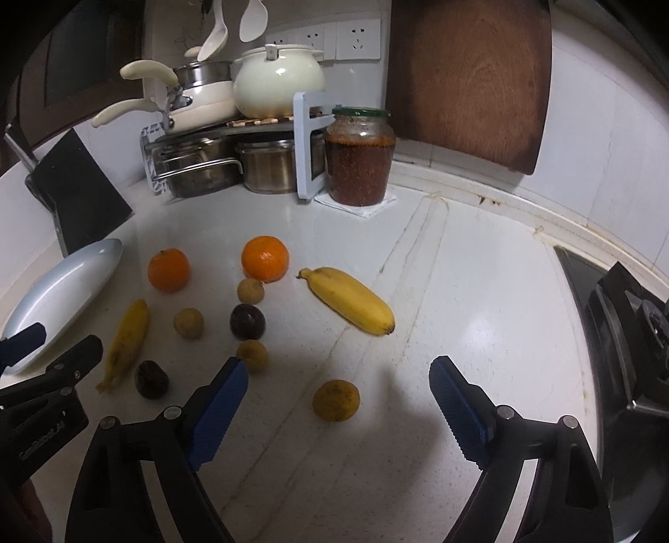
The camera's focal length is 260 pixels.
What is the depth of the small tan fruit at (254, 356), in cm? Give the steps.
True size ≈ 2.4 cm
Opposite edges: (243, 341), (264, 370)
Apparent size = √((264 - 243)² + (370 - 341)²) = 36 px
Distance from the camera = focal length × true size / apparent size = 260 × 2.4 / 36 = 17.3 cm
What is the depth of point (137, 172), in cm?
42.3
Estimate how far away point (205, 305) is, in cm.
21.6
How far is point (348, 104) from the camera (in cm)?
39.4
